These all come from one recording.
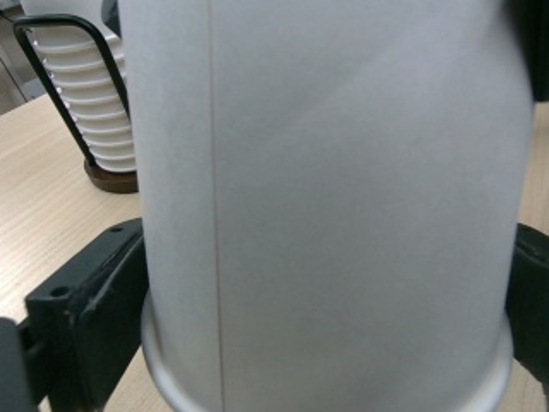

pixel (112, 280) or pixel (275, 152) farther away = Pixel (112, 280)
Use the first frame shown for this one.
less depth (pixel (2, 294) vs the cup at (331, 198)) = The cup at (331, 198)
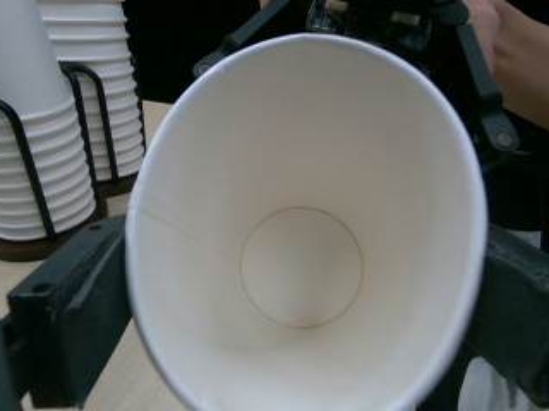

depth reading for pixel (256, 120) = 9.8 cm
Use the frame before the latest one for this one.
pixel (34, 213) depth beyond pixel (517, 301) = 19.7 cm
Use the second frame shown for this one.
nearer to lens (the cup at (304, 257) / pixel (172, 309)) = Pixel (172, 309)
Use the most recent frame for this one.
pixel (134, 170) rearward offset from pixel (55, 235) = 8.2 cm
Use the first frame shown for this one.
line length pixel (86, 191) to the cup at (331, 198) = 27.8 cm
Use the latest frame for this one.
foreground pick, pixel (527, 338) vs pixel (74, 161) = Pixel (527, 338)
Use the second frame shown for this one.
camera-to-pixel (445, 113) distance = 7.9 cm
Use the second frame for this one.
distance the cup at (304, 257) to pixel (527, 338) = 7.3 cm
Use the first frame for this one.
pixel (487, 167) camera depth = 5.3 cm
